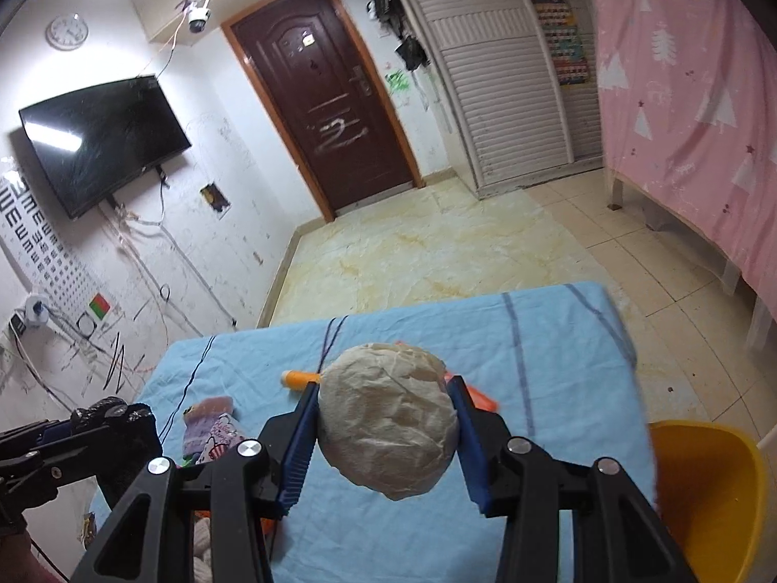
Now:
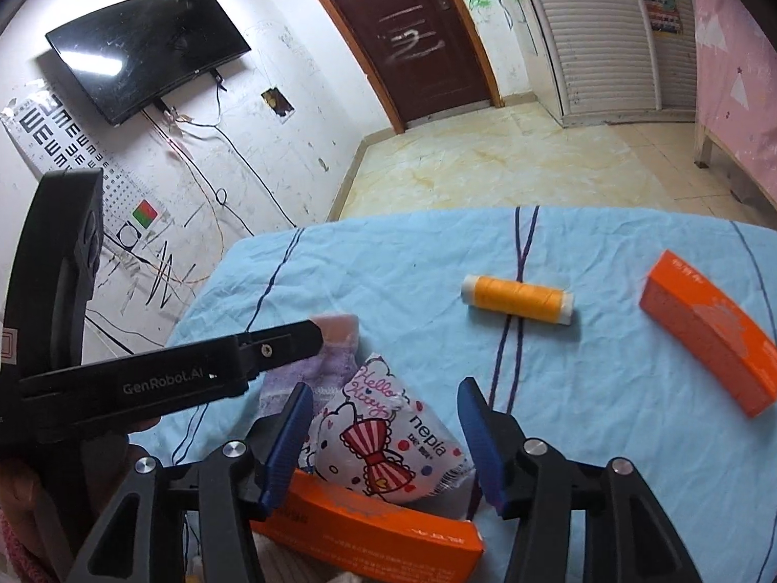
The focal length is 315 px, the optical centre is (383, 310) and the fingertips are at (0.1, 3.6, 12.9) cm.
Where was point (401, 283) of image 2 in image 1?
[259, 376]
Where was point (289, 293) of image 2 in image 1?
[202, 384]
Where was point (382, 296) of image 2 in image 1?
[249, 385]
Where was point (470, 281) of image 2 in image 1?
[283, 375]
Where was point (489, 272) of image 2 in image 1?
[303, 367]
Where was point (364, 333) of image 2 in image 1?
[238, 407]
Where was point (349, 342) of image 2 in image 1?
[225, 412]
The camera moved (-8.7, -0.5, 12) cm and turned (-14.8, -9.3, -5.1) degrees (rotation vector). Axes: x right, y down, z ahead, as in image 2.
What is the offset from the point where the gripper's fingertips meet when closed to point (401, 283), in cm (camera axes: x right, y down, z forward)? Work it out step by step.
Match in image 1: (259, 376)
Lens distortion: too large to triangulate
Estimated depth: about 19.7 cm
Right of the camera = (x - centre x) * depth / focal length = (401 - 383) * 19.7 / 315 = 1.1 cm
Down from the camera = (y - centre y) * depth / focal length = (283 - 310) * 19.7 / 315 = -1.7 cm
From the fingertips = (right, down, depth) - fingertips = (1.1, -1.7, 19.7) - (0.1, 3.6, 12.9) = (1.0, -5.3, 6.8) cm
Is that point where the fingertips would close? no
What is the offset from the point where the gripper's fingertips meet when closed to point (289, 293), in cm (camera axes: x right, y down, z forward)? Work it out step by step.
Match in image 1: (202, 384)
Lens distortion: too large to triangulate
Estimated depth: about 24.2 cm
Right of the camera: about -7.4 cm
Down from the camera: about -1.3 cm
From the fingertips = (right, down, depth) - fingertips = (-7.4, -1.3, 24.2) - (0.1, 3.6, 12.9) = (-7.5, -4.9, 11.3) cm
Is that point where the fingertips would close? no
